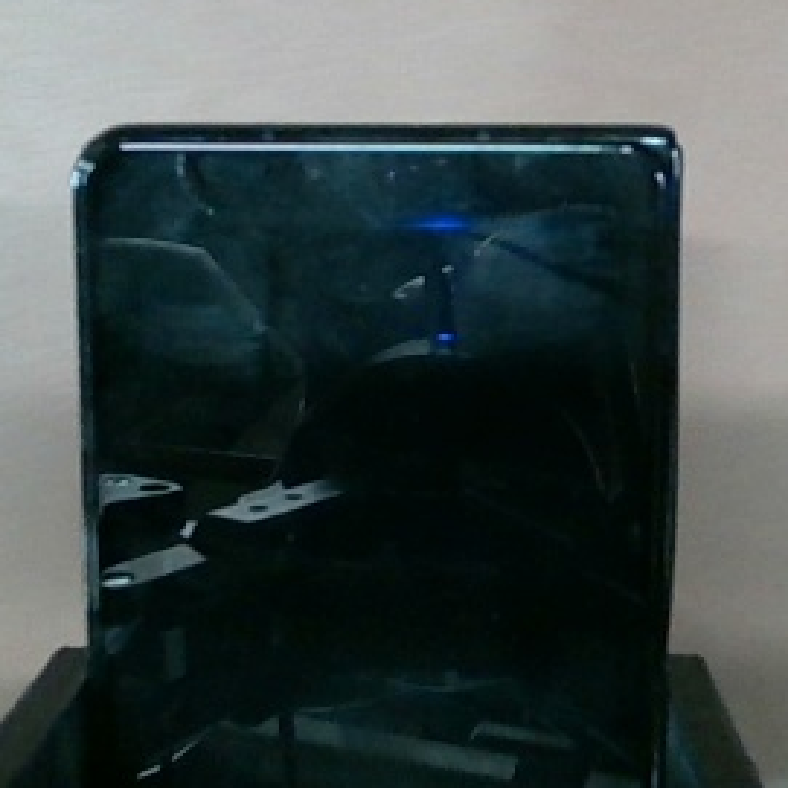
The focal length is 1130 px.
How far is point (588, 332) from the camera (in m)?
0.127
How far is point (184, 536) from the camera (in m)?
0.131
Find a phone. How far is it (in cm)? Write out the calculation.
Location: (379, 347)
Endpoints: (88, 542), (670, 542)
Size in pixels = 670 - 88 = 582 px
Actual size ≈ 6.8 cm
Distance from the camera = focal length · actual size / size in pixels = 1130 · 6.8 / 582 = 13.2 cm
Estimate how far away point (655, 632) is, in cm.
13.2
